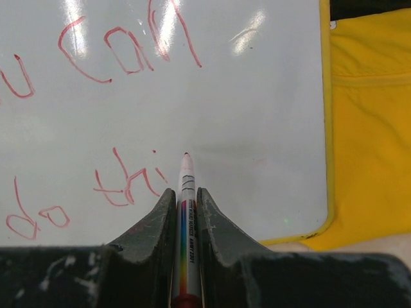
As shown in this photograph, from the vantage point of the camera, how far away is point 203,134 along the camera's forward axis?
0.691 ft

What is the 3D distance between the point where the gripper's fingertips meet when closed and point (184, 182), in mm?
13

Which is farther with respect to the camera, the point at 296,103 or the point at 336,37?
the point at 336,37

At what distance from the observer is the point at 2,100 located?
201mm

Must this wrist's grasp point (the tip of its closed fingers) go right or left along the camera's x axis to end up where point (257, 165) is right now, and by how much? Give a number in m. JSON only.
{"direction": "right", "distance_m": 0.050}

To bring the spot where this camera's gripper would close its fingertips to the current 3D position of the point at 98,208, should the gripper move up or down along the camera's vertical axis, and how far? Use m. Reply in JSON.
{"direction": "down", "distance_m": 0.027}

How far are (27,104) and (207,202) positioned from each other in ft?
0.554

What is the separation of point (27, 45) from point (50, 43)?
17mm

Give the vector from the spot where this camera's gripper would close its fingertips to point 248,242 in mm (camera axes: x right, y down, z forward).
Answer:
(21, 4, -69)

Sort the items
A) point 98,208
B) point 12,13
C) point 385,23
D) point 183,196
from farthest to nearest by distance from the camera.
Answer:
point 385,23 → point 98,208 → point 12,13 → point 183,196

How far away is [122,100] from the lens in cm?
20.0

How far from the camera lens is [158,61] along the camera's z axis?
0.618ft

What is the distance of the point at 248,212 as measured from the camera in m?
0.242

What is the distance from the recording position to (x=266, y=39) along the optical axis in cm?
18.1

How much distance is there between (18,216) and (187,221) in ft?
0.710

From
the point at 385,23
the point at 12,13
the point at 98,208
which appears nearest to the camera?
the point at 12,13

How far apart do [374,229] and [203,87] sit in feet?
0.643

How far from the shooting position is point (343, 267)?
0.110ft

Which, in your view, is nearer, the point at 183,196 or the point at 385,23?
the point at 183,196

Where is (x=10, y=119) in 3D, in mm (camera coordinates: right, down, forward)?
(-151, -27, 208)

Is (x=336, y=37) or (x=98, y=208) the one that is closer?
(x=98, y=208)

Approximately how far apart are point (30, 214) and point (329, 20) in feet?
0.938

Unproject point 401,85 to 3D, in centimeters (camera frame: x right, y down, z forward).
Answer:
(20.0, -7.0, 28.8)

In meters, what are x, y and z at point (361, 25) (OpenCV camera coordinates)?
(0.186, -0.154, 0.337)

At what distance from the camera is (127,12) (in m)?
0.176

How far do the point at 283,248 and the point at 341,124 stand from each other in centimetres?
13.4

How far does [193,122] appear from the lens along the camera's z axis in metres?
0.207
